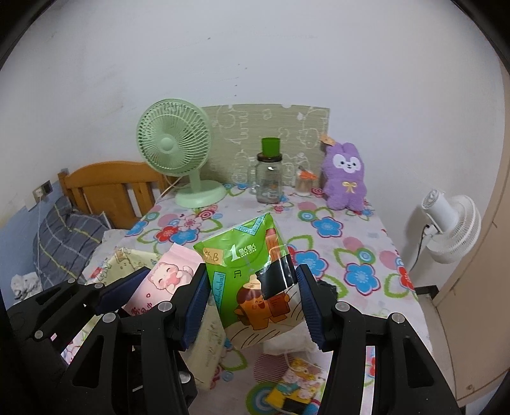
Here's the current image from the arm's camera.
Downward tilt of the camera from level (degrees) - 31°
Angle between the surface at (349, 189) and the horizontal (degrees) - 57°
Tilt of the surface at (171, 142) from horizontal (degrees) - 89°
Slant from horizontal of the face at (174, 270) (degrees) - 7°
